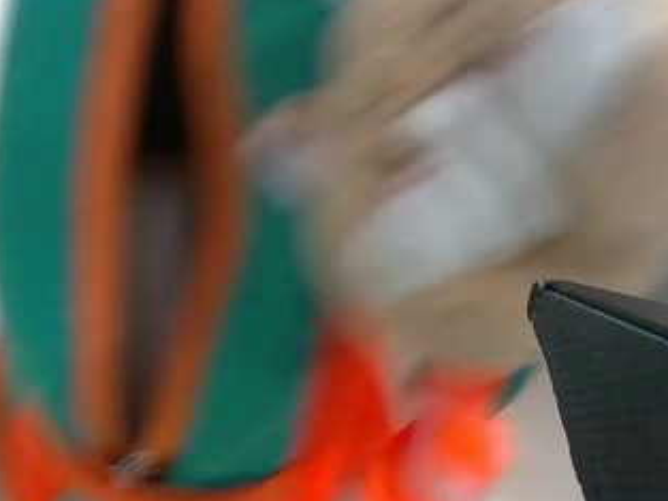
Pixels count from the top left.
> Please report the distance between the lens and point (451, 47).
~120mm
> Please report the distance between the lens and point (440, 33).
~119mm
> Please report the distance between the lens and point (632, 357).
~89mm
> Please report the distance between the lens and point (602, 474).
~93mm
